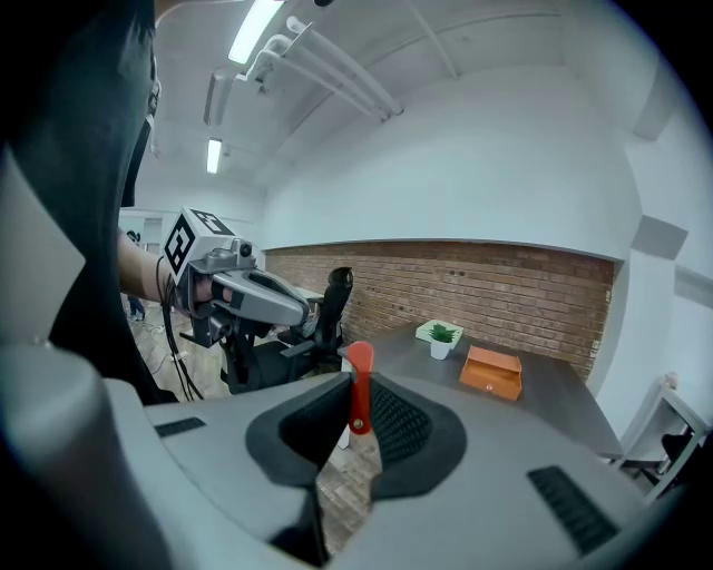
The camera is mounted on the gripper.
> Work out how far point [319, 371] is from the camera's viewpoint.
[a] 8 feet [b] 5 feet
[b]
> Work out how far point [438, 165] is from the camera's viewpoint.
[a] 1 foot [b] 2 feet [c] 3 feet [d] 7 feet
[c]
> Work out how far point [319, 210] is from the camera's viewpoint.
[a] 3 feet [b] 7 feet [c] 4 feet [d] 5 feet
[b]
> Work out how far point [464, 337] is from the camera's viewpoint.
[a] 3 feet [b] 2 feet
[a]
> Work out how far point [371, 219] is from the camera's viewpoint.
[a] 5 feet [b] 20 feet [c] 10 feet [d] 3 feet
[a]
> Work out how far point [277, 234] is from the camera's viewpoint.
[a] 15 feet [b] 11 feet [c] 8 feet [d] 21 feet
[b]
